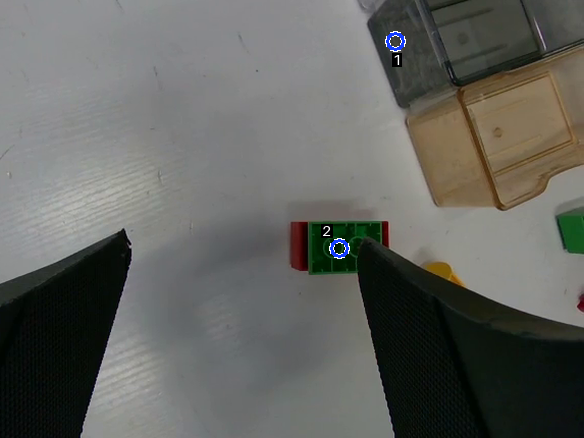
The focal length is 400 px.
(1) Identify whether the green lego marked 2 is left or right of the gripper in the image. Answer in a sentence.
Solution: Measured against the claw, the green lego marked 2 lies right.
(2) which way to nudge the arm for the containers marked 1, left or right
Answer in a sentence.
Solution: With respect to the fingers, the containers marked 1 is located on the right.
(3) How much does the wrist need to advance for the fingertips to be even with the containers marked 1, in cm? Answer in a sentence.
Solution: The approach depth from the fingertips to the containers marked 1 is about 18 cm.
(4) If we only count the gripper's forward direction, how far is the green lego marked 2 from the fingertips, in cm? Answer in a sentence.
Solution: Projected onto the approach axis, the distance from the fingertips to the green lego marked 2 comes to 5 cm.
